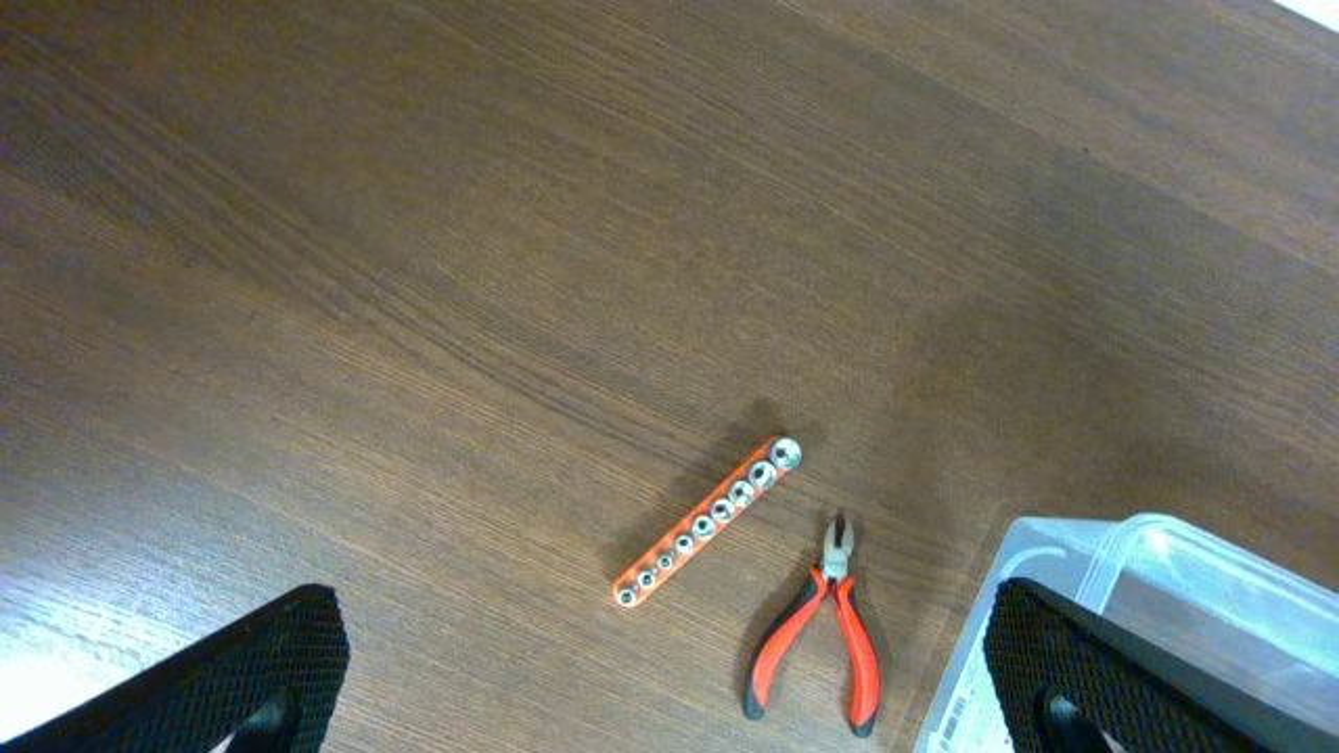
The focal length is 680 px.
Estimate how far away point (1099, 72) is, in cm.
40.7
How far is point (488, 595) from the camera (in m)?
0.350
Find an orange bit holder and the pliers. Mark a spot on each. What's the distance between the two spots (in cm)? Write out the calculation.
Orange bit holder: pixel (634, 588), depth ≈ 35.1 cm
Pliers: pixel (829, 578), depth ≈ 35.5 cm
Gap across the image ≈ 10.2 cm
Depth gap = 35.5 − 35.1 = 0.4 cm
Total distance = √(gap across the image² + depth gap²) = √(10.2² + 0.4²) = 10.2 cm
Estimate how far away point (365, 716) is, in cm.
33.9
